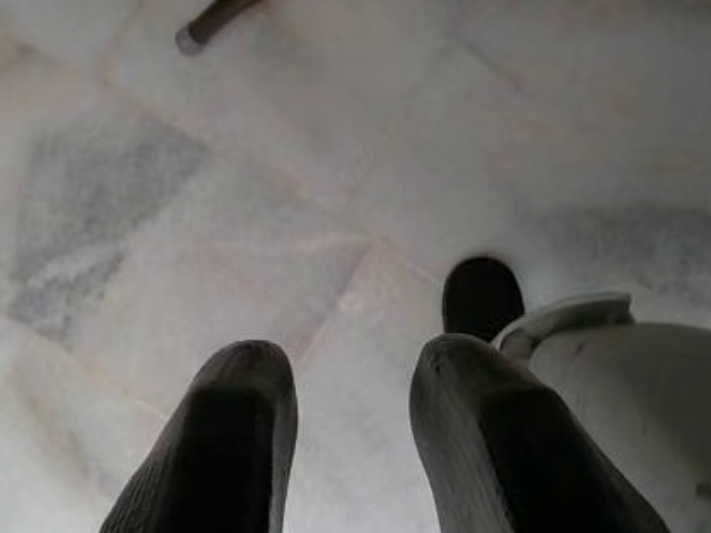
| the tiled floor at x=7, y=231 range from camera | 72.3 cm |
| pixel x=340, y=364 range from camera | 67.9 cm |
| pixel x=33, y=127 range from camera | 72.4 cm |
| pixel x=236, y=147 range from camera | 69.8 cm |
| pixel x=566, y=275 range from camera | 66.5 cm |
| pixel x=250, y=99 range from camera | 69.9 cm |
